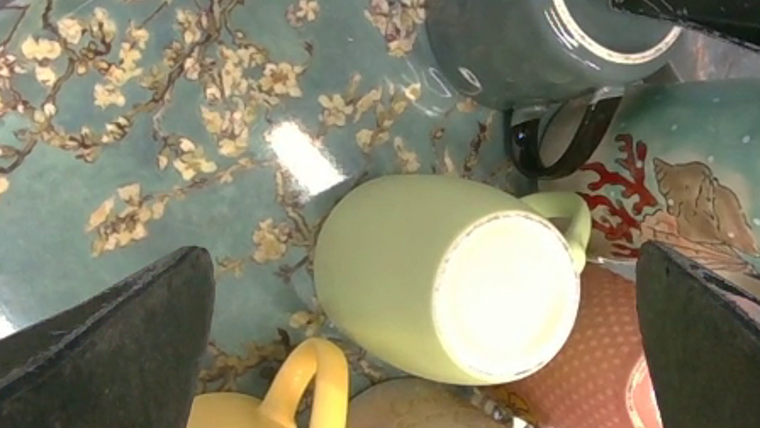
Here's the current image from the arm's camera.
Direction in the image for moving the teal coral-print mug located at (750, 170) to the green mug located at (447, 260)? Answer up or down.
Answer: down
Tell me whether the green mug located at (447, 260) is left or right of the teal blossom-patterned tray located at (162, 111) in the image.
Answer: right
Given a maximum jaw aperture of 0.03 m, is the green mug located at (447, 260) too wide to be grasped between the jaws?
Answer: yes
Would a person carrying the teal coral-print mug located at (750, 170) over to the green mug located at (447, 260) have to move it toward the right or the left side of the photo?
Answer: left
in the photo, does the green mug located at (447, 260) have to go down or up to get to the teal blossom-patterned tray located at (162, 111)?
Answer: up
